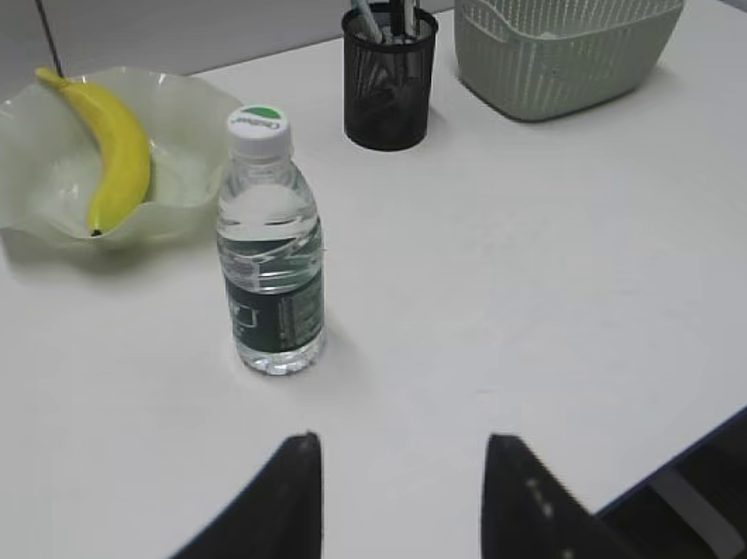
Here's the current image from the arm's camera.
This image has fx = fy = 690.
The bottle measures two inches across.
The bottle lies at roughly fifteen inches from the camera.
